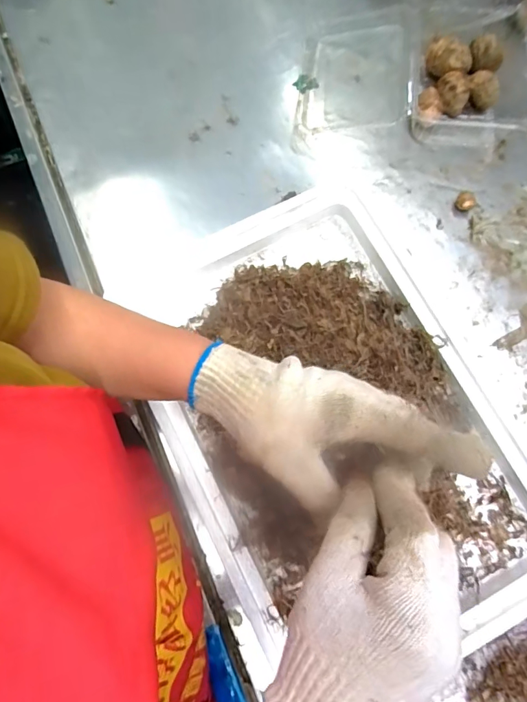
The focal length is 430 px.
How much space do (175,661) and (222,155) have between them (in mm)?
504

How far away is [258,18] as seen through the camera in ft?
1.928

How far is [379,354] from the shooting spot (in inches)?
16.25

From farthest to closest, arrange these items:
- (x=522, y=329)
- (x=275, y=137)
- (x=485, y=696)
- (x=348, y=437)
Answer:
1. (x=275, y=137)
2. (x=522, y=329)
3. (x=485, y=696)
4. (x=348, y=437)

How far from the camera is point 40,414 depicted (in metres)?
0.213

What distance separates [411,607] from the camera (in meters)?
0.203

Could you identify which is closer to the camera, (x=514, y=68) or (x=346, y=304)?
(x=346, y=304)

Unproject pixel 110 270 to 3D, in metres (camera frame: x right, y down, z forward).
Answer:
(-0.175, -0.093, 0.498)

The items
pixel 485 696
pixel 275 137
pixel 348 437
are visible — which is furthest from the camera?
pixel 275 137

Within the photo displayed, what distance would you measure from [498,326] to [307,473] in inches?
12.84

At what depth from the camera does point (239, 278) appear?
1.485 ft

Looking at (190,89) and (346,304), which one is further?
(190,89)

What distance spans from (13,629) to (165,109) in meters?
0.541

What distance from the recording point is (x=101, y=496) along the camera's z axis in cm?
22.3

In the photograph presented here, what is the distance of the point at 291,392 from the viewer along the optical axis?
26.5cm

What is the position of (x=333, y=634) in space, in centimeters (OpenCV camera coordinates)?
(3.4, 13.8, 21.4)

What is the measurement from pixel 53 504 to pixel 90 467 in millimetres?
32

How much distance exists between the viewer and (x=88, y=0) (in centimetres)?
56.6

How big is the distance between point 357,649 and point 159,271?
0.401m

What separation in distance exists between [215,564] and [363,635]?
250mm

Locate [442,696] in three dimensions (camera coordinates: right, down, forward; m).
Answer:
(0.165, 0.319, 0.406)

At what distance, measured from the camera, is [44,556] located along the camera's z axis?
0.595 feet

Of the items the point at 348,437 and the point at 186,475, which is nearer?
the point at 348,437
